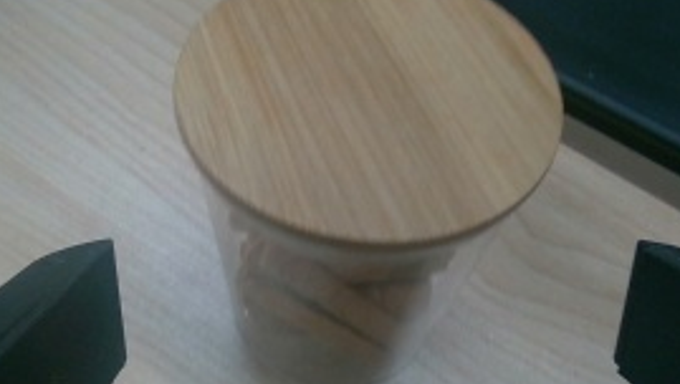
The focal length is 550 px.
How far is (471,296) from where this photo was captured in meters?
0.183

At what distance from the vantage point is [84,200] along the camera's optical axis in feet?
0.647

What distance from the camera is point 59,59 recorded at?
239 mm

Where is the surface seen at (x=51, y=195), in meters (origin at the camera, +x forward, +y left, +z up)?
(0.199, 0.106, -0.001)

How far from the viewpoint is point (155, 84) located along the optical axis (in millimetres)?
232

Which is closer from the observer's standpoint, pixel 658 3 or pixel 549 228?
pixel 549 228

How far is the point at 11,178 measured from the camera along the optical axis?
0.204 meters

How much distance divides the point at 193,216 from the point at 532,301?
12.0 centimetres

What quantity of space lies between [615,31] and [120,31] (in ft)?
0.723

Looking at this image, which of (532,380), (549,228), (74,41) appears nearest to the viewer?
(532,380)

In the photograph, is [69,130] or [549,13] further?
[549,13]

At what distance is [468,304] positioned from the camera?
182 mm

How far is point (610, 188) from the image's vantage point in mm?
212

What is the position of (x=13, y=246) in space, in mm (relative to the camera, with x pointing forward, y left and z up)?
(187, 114, -19)

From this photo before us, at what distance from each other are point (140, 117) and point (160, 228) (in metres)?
0.054

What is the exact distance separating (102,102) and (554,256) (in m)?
0.185

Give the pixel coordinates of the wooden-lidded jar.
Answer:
[360,175]

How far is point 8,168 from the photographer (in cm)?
20.6
